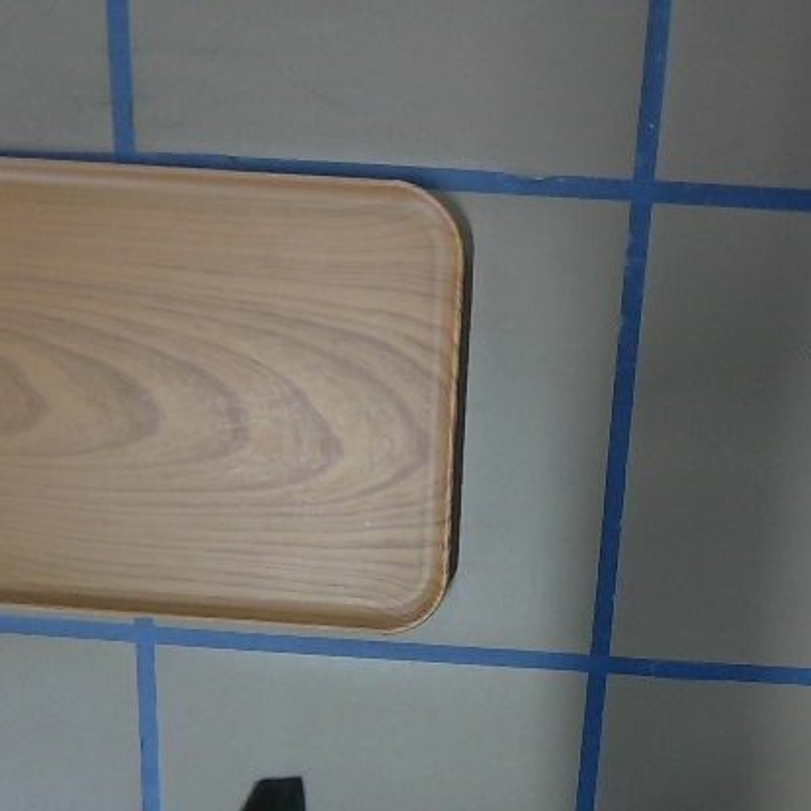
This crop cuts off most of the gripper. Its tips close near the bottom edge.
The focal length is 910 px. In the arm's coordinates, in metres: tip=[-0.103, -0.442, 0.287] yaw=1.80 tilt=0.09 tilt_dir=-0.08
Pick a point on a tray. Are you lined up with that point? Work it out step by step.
Tray: at (169, 389)
Going straight down, the gripper lands at: (550, 467)
Offset right in the image ~ -0.189 m
Offset up in the image ~ 0.043 m
Image right, in the arm's axes = (cos(yaw), sin(yaw)) = (cos(1.80), sin(1.80)) = (-0.227, 0.974)
Image up, in the arm's axes = (-sin(yaw), cos(yaw)) = (-0.974, -0.227)
Move = offset right * image right + offset up * image up = -0.189 * (-0.227, 0.974) + 0.043 * (-0.974, -0.227) = (0.001, -0.194) m
Target = tip + move = (-0.103, -0.442) + (0.001, -0.194) = (-0.102, -0.636) m
Distance to move = sqrt(0.001**2 + (-0.194)**2) = 0.194 m
Lined up (within 0.02 m)? 0.194 >= 0.02, so no
